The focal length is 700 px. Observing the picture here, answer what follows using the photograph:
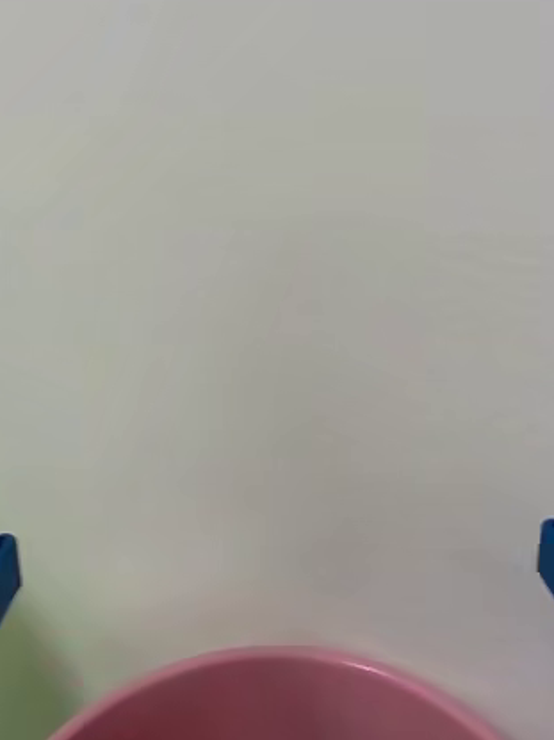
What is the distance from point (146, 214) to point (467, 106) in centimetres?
10.4

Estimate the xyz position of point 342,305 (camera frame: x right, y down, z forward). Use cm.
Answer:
(1.9, -1.9, 20.4)

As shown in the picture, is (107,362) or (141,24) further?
(107,362)

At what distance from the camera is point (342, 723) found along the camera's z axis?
24.3cm

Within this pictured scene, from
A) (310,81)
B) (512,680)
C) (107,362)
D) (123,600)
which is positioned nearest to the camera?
(310,81)

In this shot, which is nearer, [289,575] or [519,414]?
[519,414]

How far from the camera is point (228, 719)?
247mm

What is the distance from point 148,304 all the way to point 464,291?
0.105m

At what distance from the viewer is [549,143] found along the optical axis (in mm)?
168

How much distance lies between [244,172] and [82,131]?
0.198ft

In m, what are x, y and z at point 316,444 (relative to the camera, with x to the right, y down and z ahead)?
(0.012, 0.024, 0.223)

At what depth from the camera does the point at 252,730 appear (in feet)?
0.821

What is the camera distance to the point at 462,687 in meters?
0.231

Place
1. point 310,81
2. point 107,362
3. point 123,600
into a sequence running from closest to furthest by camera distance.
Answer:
point 310,81 → point 107,362 → point 123,600

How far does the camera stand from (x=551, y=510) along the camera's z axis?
0.644 feet

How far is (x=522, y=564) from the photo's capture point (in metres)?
0.204

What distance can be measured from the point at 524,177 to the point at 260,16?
0.083m

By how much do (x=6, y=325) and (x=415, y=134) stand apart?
0.575 ft

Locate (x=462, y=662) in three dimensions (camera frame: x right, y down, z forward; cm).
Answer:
(5.9, 9.4, 22.6)

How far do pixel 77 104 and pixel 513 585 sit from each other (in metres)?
0.200

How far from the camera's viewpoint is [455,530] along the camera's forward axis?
0.210 meters

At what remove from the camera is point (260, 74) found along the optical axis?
0.631ft

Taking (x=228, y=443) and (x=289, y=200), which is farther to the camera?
(x=228, y=443)
